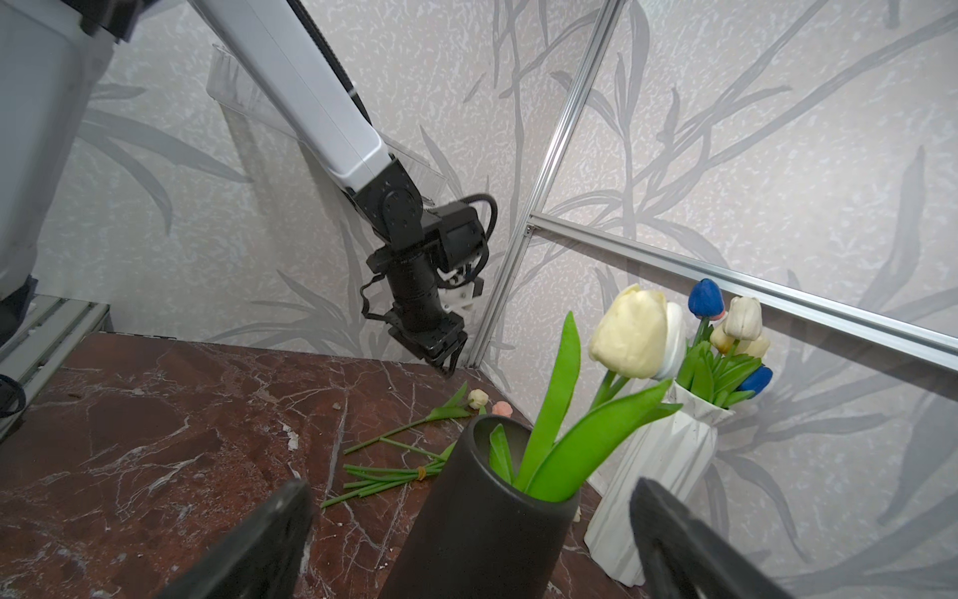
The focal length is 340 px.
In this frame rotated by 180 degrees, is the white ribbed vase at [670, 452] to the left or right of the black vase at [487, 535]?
Left.
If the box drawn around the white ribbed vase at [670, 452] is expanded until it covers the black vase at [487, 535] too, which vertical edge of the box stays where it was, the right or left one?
Right.
